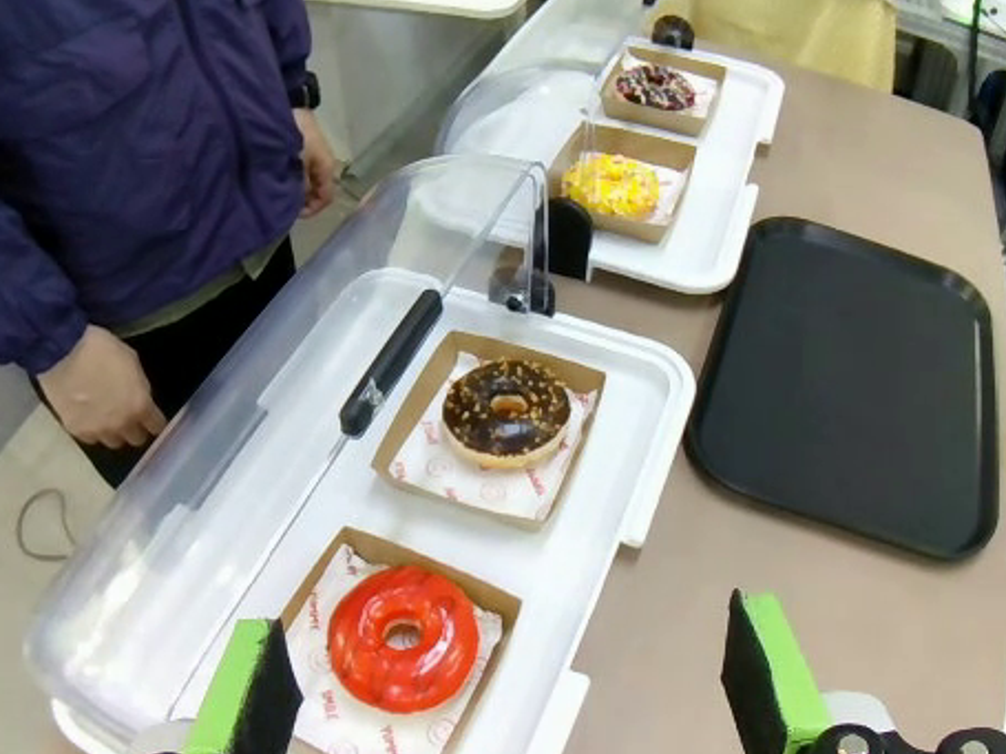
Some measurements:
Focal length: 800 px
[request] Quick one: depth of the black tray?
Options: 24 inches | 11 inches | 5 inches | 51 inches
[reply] 24 inches
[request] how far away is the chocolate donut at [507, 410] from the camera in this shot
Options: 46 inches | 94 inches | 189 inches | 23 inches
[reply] 23 inches
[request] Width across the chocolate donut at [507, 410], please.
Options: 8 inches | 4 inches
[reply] 4 inches
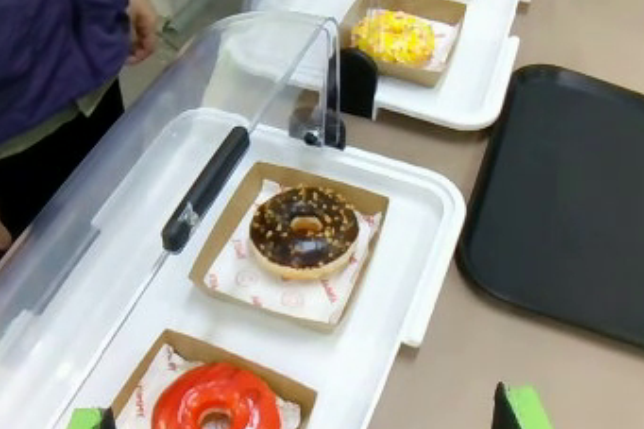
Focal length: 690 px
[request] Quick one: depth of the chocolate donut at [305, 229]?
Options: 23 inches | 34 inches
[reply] 23 inches
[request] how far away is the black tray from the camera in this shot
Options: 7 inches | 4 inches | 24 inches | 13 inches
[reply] 24 inches
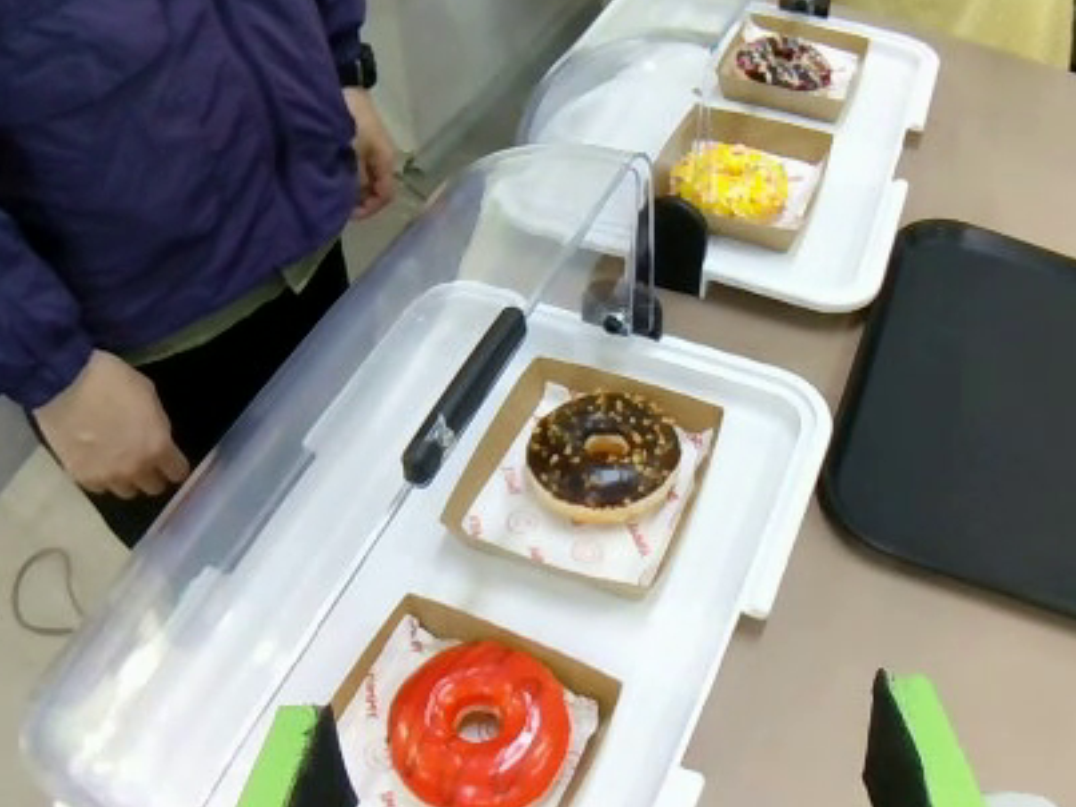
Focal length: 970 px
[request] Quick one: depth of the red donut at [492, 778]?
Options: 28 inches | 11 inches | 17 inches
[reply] 17 inches
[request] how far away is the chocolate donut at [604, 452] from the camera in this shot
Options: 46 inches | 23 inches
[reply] 23 inches
